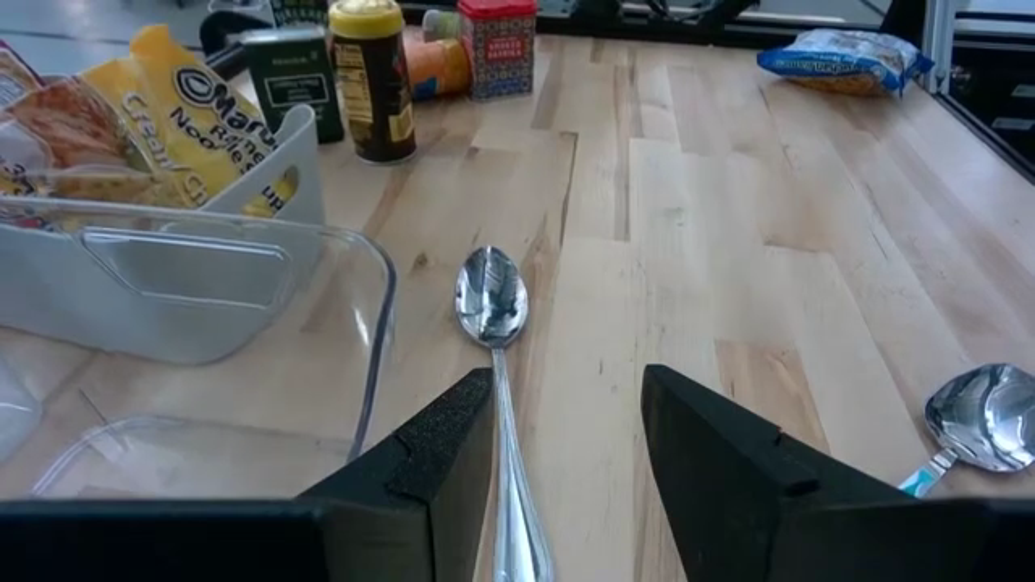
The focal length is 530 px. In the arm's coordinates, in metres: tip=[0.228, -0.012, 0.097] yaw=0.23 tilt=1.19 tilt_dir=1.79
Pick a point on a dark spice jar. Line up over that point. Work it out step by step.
Dark spice jar: pixel (375, 104)
Spot straight below the gripper: below the picture
Offset right in the picture ≈ -0.116 m
Offset up in the picture ≈ 0.307 m
Picture right, in the arm's axes = (cos(yaw), sin(yaw)) = (cos(0.23), sin(0.23)) = (0.974, 0.228)
Picture up, in the arm's axes = (-sin(yaw), cos(yaw)) = (-0.228, 0.974)
Move = offset right × picture right + offset up × picture up = -0.116 × (0.974, 0.228) + 0.307 × (-0.228, 0.974) = (-0.183, 0.273) m
New position = tip + move = (0.228, -0.012) + (-0.183, 0.273) = (0.045, 0.261) m
Length of the move = √((-0.183)² + 0.273²) = 0.329 m
Already lined up (within 0.02 m)? 0.329 ≥ 0.02, so no
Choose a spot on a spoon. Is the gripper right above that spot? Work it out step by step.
Spoon: pixel (979, 413)
Spot straight below the gripper: below the picture
Offset right in the picture ≈ 0.192 m
Offset up in the picture ≈ 0.067 m
Picture right, in the arm's axes = (cos(yaw), sin(yaw)) = (cos(0.23), sin(0.23)) = (0.974, 0.228)
Picture up, in the arm's axes = (-sin(yaw), cos(yaw)) = (-0.228, 0.974)
Move = offset right × picture right + offset up × picture up = 0.192 × (0.974, 0.228) + 0.067 × (-0.228, 0.974) = (0.172, 0.109) m
New position = tip + move = (0.228, -0.012) + (0.172, 0.109) = (0.400, 0.097) m
Length of the move = √(0.172² + 0.109²) = 0.204 m
Lined up (within 0.02 m)? 0.204 ≥ 0.02, so no
